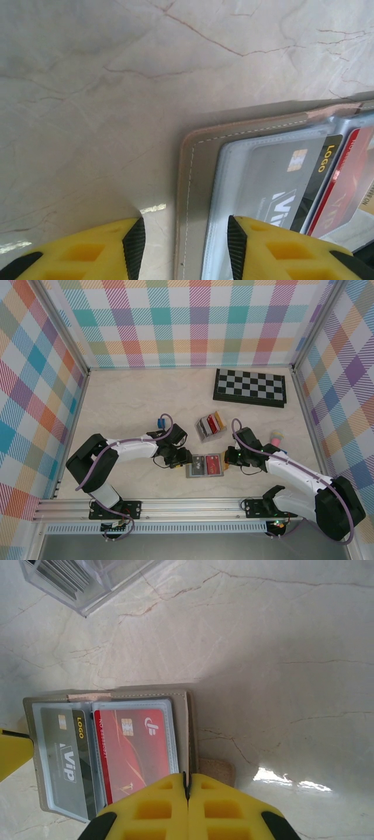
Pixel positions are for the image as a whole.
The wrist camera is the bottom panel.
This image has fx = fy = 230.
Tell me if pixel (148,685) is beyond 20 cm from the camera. nope
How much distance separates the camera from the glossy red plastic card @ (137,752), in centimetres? 14.1
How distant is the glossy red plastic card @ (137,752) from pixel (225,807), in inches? 3.2
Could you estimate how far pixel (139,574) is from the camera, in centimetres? 13.6
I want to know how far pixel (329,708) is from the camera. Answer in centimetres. 10.3
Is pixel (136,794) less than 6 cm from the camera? nope
